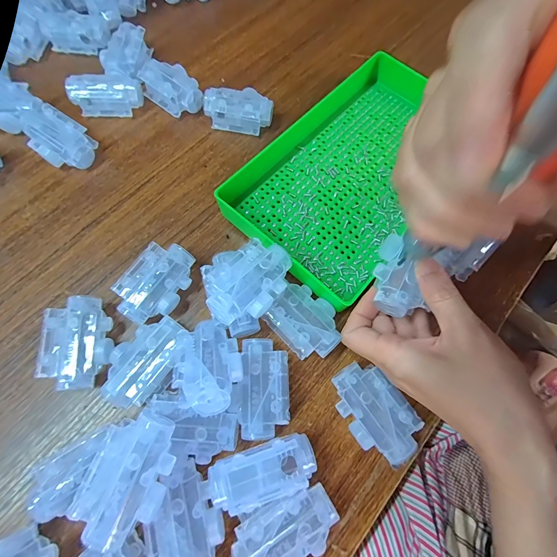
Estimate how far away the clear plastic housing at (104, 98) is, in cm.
33.0
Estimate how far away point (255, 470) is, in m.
0.190
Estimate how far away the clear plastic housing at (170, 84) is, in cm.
33.7
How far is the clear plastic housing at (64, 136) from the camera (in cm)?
30.3
